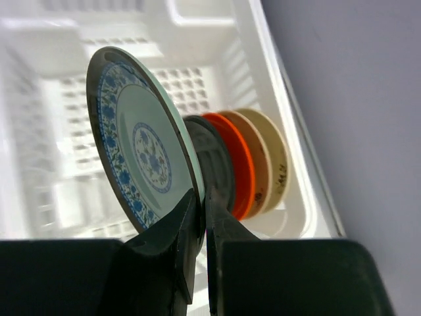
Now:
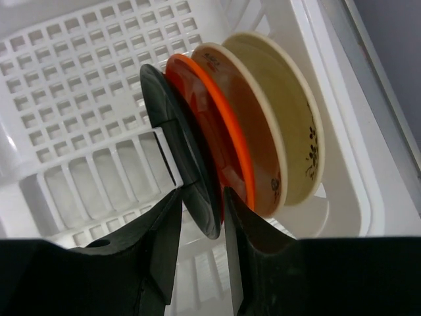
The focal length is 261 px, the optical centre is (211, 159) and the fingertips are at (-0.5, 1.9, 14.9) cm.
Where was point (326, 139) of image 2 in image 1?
[289, 171]
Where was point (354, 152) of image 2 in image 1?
[303, 180]
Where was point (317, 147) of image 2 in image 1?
[285, 174]
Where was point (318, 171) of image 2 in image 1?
[285, 188]
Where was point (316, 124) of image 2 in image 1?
[286, 161]
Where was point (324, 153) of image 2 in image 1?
[290, 177]
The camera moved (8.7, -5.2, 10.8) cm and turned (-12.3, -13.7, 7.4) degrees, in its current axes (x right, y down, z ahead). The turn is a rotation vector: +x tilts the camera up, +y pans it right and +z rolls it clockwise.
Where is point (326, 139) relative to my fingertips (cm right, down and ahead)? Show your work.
Same point in image 1: (289, 171)
Lens distortion: small
With the camera's turn undone = (289, 171) rotated by (12.3, 13.7, -7.4) degrees = (363, 97)
Shift in y = 97 - 139 = -42 px
Pixels from centre = 97 - 159 = -62 px
Depth = (focal length * move down - pixels from centre * move ahead) / shift = (261 * (-5.2) - (-62) * 10.8) / (-42) = (-1357.2 - (-669.6)) / (-42) = -687.6 / (-42) = 16.4 cm
Right of the camera = (x - centre x) * depth / focal length = (326 - 211) * 16.4 / 261 = 7.2 cm
Down from the camera = (y - centre y) * depth / focal length = (139 - 159) * 16.4 / 261 = -1.3 cm
Offset = (right, down, depth) - fingertips = (7.2, -1.3, 16.4) - (-0.5, 1.9, 14.9) = (7.7, -3.2, 1.5) cm
If I closed now, would that point be between the fingertips? no
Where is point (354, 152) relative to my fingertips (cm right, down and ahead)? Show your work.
Same point in image 1: (303, 180)
Lens distortion: small
With the camera's turn undone = (303, 180) rotated by (12.3, 13.7, -7.4) degrees = (381, 104)
Shift in y = 104 - 152 = -48 px
Pixels from centre = 104 - 159 = -55 px
Depth = (focal length * move down - pixels from centre * move ahead) / shift = (261 * (-5.2) - (-55) * 10.8) / (-48) = (-1357.2 - (-594)) / (-48) = -763.2 / (-48) = 15.9 cm
Right of the camera: about 8.8 cm
Down from the camera: about -0.5 cm
Offset = (right, down, depth) - fingertips = (8.8, -0.5, 15.9) - (-0.5, 1.9, 14.9) = (9.3, -2.4, 1.0) cm
If I closed now, would that point be between the fingertips? no
